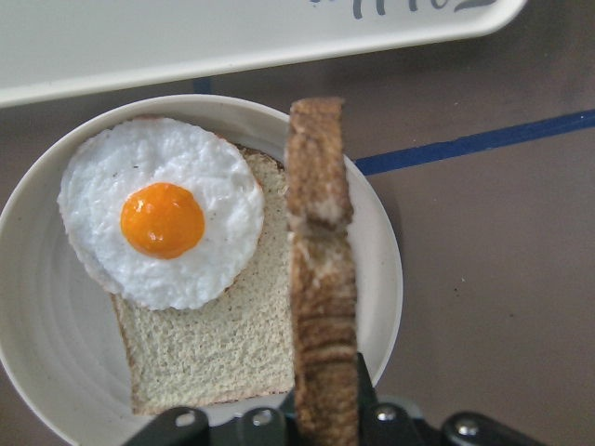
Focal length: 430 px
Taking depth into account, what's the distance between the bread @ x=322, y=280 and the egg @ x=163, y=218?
115 mm
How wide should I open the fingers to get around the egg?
92 mm
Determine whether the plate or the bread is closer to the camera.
the bread
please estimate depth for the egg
188 mm
